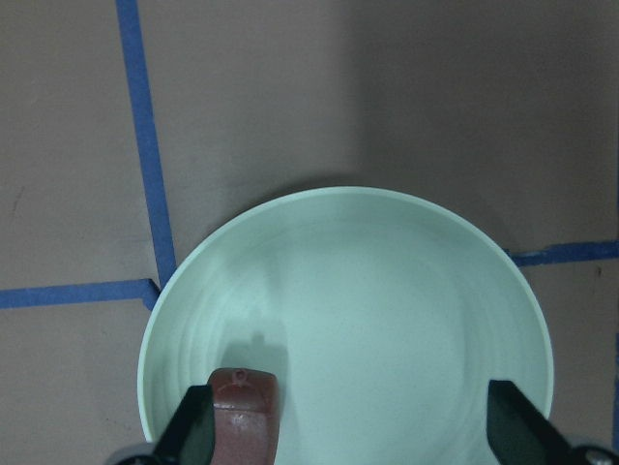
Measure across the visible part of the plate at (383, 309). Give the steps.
Physical span ≈ 18.3 cm
Edge pixels: (147, 325), (545, 325)
Span in pixels = 545 − 147 = 398 px
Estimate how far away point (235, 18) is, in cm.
21.0
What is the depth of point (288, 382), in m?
0.235
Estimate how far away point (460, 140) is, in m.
0.221
